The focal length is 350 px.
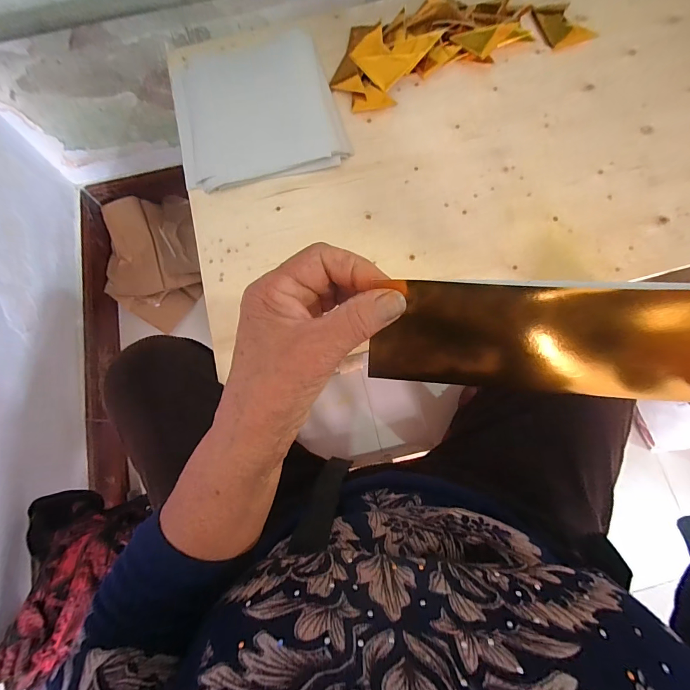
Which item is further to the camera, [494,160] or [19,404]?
[19,404]

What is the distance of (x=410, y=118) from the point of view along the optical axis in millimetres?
568

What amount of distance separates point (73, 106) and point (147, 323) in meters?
0.491

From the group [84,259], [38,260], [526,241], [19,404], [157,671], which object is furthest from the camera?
[84,259]

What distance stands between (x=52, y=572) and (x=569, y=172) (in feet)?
3.014

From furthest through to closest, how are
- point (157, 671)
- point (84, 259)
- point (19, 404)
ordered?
point (84, 259) → point (19, 404) → point (157, 671)

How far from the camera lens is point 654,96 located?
57.0cm

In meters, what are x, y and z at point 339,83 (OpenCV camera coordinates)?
(-0.009, -0.433, 0.582)

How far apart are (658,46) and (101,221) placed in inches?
49.56

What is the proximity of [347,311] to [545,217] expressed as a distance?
468 millimetres

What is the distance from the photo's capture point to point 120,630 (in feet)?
0.716

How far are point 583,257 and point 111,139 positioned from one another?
3.334 ft

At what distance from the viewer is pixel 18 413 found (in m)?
0.610

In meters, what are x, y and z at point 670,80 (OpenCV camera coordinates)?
(0.535, -0.436, 0.579)

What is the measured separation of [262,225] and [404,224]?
0.212 meters

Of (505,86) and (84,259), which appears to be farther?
(84,259)

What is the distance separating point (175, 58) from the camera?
0.639 metres

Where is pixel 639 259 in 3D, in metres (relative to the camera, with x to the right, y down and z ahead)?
(0.406, -0.117, 0.485)

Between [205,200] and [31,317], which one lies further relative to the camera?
[31,317]

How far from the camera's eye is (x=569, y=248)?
49.6 cm

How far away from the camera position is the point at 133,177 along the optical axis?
94.2cm

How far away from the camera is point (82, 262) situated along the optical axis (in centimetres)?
86.5

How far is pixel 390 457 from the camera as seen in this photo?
2.580 ft
